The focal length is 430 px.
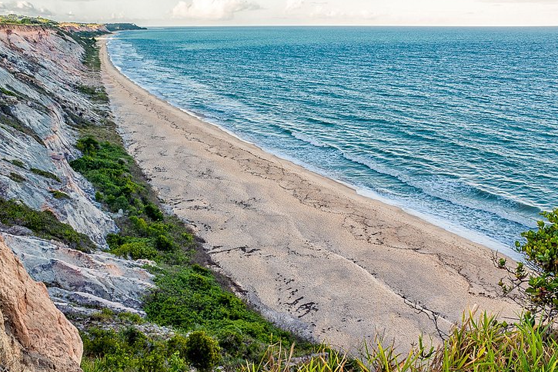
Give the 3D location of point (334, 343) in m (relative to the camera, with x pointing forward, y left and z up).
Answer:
(16.57, -2.12, -6.05)

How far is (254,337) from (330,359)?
9857mm

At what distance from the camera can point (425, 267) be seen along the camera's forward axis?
22.2m

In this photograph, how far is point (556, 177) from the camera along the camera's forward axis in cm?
3368

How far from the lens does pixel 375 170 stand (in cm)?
3767

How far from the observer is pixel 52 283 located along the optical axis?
14.6 meters

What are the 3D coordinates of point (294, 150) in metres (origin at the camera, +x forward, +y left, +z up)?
(44.21, -1.57, 3.65)

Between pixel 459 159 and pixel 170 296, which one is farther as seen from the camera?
pixel 459 159

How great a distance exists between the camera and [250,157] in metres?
39.9

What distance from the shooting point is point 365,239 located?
25.1 metres

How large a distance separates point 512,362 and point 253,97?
66.3 meters

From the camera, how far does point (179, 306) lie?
53.9 feet

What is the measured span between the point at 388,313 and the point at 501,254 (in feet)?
31.7

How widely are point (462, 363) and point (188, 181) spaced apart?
29.1 meters

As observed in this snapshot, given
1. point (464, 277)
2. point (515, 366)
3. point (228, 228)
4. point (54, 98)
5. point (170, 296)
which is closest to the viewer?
point (515, 366)

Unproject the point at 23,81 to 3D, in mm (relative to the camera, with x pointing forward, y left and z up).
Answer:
(43612, 25438, 10387)

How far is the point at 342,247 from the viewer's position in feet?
79.1

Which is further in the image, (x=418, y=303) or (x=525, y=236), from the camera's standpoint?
(x=418, y=303)

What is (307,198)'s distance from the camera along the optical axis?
30.9 m

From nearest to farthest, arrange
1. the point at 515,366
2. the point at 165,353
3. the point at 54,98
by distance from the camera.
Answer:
1. the point at 515,366
2. the point at 165,353
3. the point at 54,98

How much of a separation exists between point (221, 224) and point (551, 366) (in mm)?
21970

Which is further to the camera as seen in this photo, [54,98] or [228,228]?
[54,98]

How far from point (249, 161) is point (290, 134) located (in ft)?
39.2
